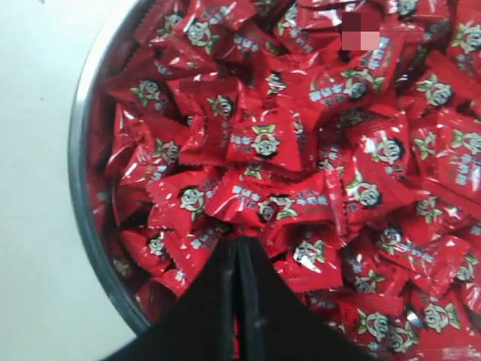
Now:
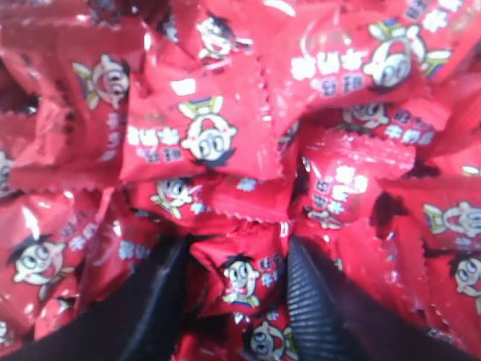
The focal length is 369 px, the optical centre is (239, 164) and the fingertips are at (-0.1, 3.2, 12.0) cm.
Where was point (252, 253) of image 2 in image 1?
[289, 193]
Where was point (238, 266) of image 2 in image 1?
[280, 198]
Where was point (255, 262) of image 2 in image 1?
[291, 196]
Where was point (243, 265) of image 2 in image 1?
[283, 198]
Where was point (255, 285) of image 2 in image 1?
[292, 204]
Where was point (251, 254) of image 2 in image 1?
[288, 193]
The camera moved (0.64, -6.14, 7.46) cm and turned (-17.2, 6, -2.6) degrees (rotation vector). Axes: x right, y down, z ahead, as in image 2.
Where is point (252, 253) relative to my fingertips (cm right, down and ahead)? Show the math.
Same point in image 1: (289, 193)
Lens distortion: small
Without the rotation = (289, 193) rotated by (17.2, -6, 2.6) degrees = (252, 82)
Shift in y = 82 − 253 = -171 px
Pixels from centre = 82 − 164 = -82 px
Depth = (focal length × move down − pixels from centre × move ahead) ÷ shift = (369 × (-6.14) − (-82) × 7.46) ÷ (-171) = (-2265.66 − (-611.72)) ÷ (-171) = -1653.94 ÷ (-171) = 9.7 cm
Right of the camera = (x − centre x) × depth ÷ focal length = (252 − 239) × 9.7 ÷ 369 = 0.3 cm
Down from the camera = (y − centre y) × depth ÷ focal length = (253 − 164) × 9.7 ÷ 369 = 2.3 cm
Offset = (right, down, depth) − fingertips = (0.3, 2.3, 9.7) − (-0.1, 3.2, 12.0) = (0.4, -0.9, -2.3) cm
Would closing now pinch that exact spot? maybe
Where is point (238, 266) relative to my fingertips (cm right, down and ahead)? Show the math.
Same point in image 1: (280, 198)
Lens distortion: small
Without the rotation = (280, 198) rotated by (17.2, -6, 2.6) degrees = (242, 87)
Shift in y = 87 − 266 = -179 px
Pixels from centre = 87 − 164 = -77 px
Depth = (focal length × move down − pixels from centre × move ahead) ÷ shift = (369 × (-6.14) − (-77) × 7.46) ÷ (-179) = (-2265.66 − (-574.42)) ÷ (-179) = -1691.24 ÷ (-179) = 9.4 cm
Right of the camera = (x − centre x) × depth ÷ focal length = (238 − 239) × 9.4 ÷ 369 = 0.0 cm
Down from the camera = (y − centre y) × depth ÷ focal length = (266 − 164) × 9.4 ÷ 369 = 2.6 cm
Offset = (right, down, depth) − fingertips = (0.0, 2.6, 9.4) − (-0.1, 3.2, 12.0) = (0.1, -0.6, -2.6) cm
Would closing now pinch that exact spot? maybe
